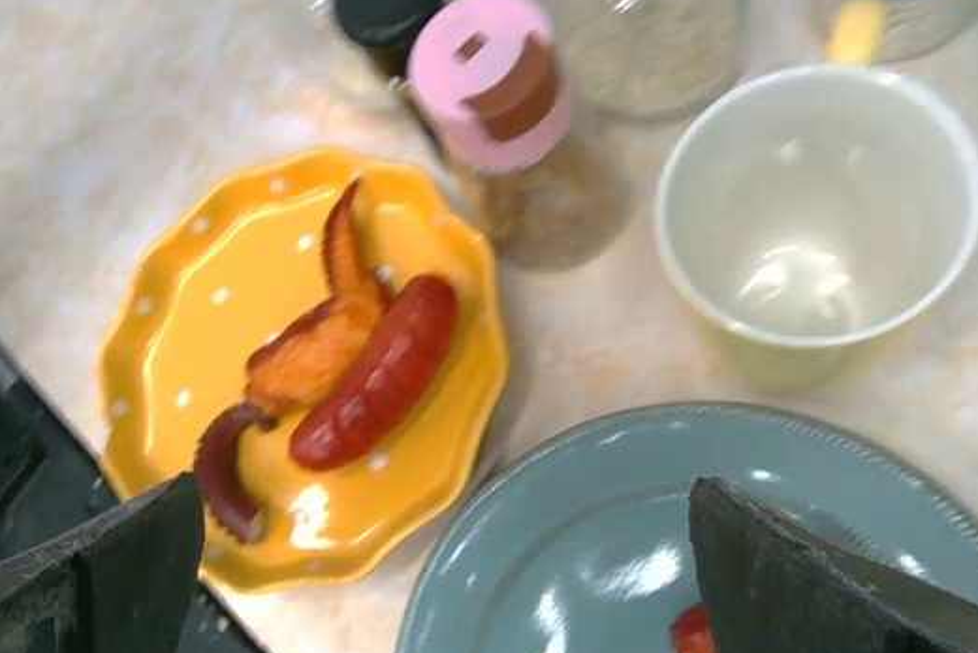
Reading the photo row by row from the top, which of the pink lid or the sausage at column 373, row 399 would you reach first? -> The pink lid
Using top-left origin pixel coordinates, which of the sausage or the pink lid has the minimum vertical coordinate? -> The pink lid
